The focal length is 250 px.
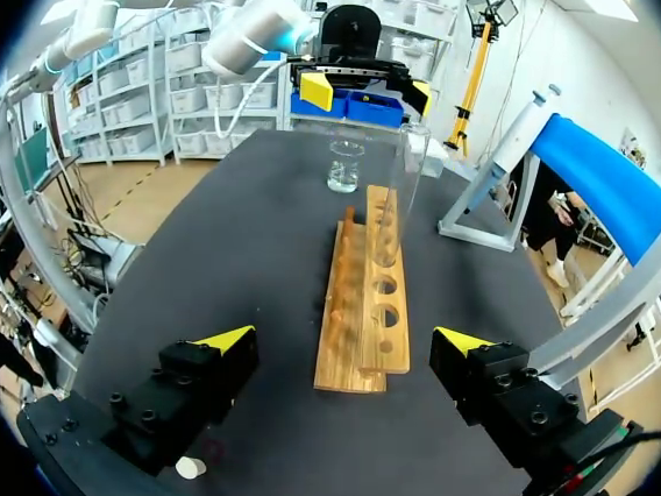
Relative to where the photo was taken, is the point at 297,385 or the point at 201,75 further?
the point at 201,75

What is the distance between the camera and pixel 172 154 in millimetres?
2244

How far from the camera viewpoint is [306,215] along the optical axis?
1.315ft

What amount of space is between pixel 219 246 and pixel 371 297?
0.800ft

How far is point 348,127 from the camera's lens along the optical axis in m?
1.96

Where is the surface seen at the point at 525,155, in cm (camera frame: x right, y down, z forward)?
(29.6, -14.2, 26.8)

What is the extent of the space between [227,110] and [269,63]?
0.53 m

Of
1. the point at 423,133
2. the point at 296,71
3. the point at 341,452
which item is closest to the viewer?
the point at 423,133

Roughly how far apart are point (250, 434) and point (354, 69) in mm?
383

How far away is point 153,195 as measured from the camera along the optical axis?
1689mm

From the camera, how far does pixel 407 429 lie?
0.588ft

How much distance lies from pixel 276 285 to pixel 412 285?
17.6 centimetres

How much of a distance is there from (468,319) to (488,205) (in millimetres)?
363

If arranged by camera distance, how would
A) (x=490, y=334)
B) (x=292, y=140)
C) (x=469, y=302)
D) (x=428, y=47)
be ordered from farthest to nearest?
1. (x=428, y=47)
2. (x=292, y=140)
3. (x=469, y=302)
4. (x=490, y=334)

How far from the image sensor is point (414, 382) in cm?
21.6

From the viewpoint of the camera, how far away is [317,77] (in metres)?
0.17

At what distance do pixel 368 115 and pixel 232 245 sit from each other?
1633 mm

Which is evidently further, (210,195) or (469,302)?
(210,195)

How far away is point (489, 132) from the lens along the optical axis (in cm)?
190.8

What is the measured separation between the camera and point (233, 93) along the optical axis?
1630mm

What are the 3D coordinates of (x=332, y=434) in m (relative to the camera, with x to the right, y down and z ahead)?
(-0.001, 0.169, 0.175)

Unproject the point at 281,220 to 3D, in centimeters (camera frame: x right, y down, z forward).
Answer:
(-7.9, -4.4, 38.7)

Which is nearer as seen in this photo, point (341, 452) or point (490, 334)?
point (341, 452)
